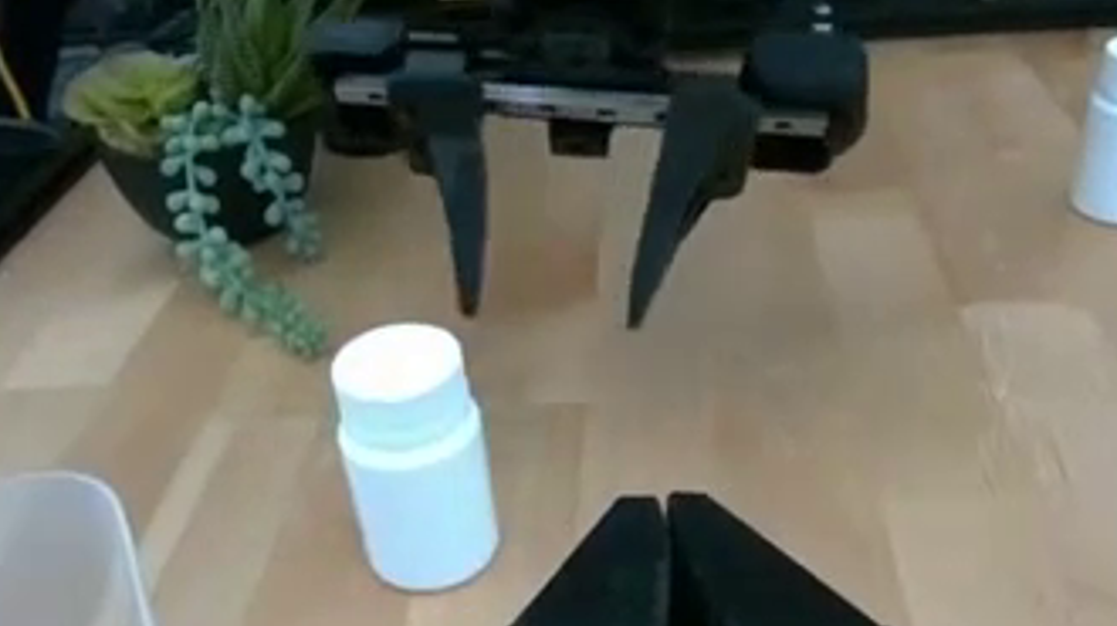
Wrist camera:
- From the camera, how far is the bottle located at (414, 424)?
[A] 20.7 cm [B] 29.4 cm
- B
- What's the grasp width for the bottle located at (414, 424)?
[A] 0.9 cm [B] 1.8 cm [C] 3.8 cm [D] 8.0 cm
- C
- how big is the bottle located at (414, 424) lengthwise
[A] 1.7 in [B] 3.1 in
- B
